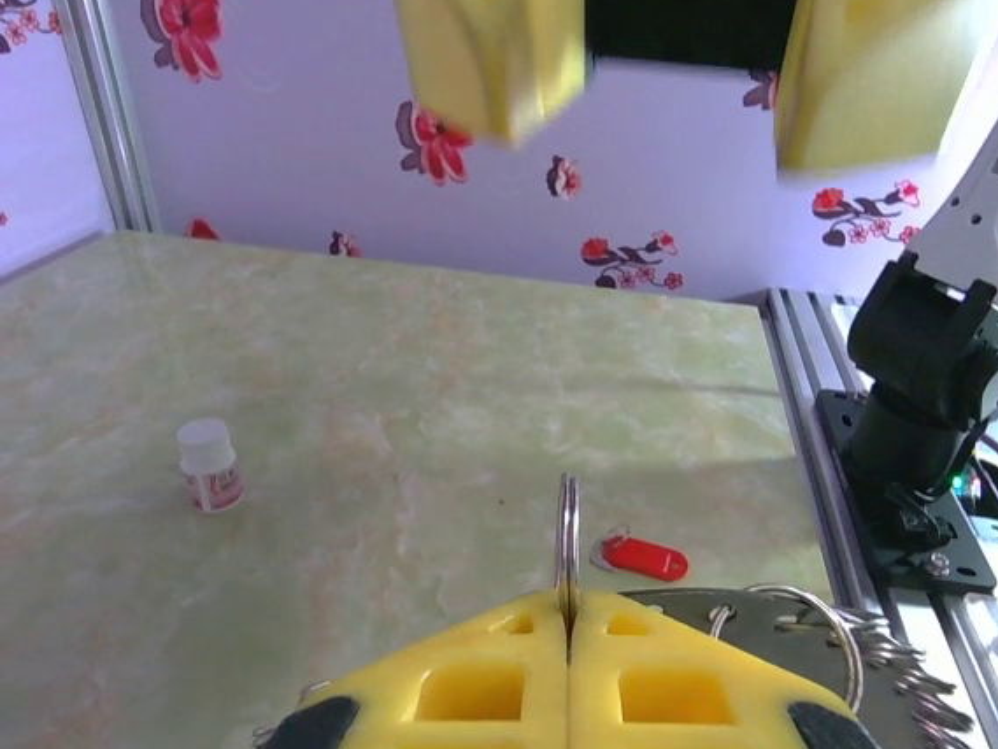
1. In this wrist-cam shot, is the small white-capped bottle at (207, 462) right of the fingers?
nope
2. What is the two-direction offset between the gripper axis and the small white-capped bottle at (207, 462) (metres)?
Go 0.205 metres left and 0.162 metres down.
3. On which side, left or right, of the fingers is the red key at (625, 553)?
Right, judging by the image.
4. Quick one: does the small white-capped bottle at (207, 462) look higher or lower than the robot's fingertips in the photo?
In the photo, the small white-capped bottle at (207, 462) appears higher than the robot's fingertips.
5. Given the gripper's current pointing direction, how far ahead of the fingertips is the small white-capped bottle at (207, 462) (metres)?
Roughly 0.240 metres ahead of the tips.
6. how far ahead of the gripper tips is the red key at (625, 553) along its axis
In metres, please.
Still 0.227 metres.
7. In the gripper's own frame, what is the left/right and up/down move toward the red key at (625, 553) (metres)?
Move the gripper 0.031 metres right and 0.213 metres down.
